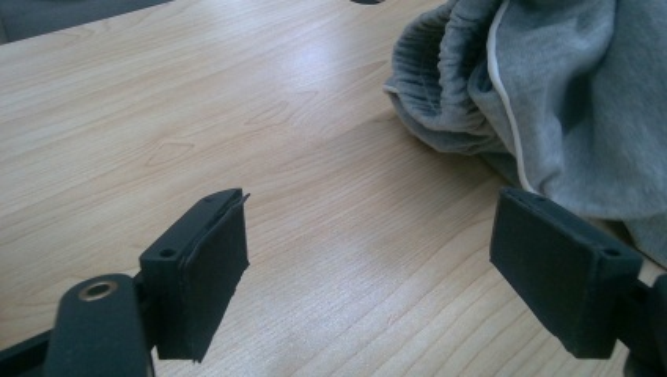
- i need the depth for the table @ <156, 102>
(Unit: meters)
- 0.247 meters
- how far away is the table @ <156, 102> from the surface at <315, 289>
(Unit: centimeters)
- 18.0 centimeters
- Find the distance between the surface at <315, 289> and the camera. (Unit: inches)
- 6.9 inches
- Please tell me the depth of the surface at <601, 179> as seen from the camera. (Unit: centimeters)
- 18.5 centimeters
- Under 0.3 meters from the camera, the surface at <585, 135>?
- Yes
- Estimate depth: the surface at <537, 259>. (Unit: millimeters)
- 81 millimeters
